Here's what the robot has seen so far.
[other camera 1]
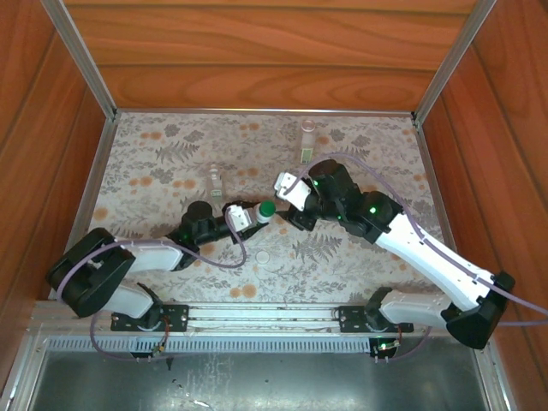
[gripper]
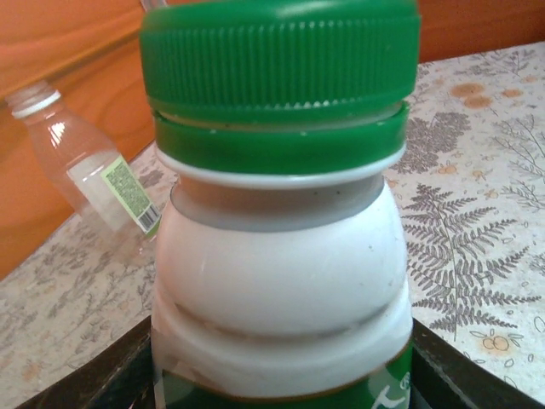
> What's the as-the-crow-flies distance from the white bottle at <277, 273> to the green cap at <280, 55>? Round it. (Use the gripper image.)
3cm.
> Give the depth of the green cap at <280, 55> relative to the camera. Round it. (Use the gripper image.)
4cm.
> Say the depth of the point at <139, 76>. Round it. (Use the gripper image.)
70cm.
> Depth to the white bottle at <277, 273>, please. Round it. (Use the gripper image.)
5cm.
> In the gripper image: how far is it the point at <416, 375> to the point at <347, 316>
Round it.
3cm.
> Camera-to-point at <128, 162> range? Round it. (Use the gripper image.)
68cm.
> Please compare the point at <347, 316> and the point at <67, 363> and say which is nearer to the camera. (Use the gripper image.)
The point at <347, 316>.
